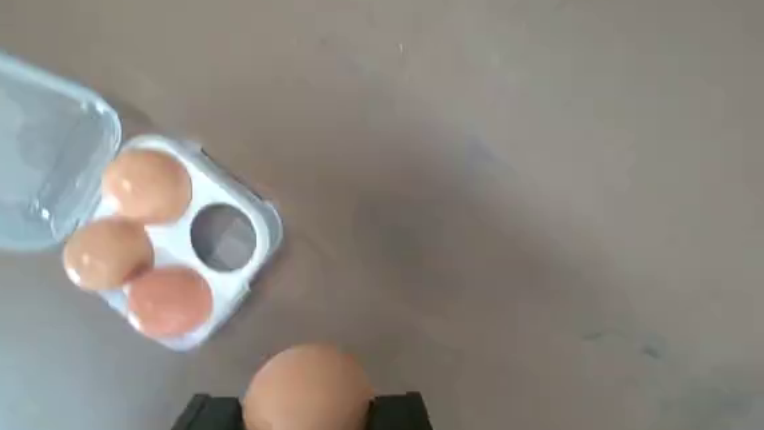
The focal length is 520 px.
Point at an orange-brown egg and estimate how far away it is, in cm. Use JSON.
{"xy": [110, 250], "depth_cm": 28.5}
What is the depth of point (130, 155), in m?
0.268
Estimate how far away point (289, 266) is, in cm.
32.1
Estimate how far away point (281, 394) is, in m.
0.127
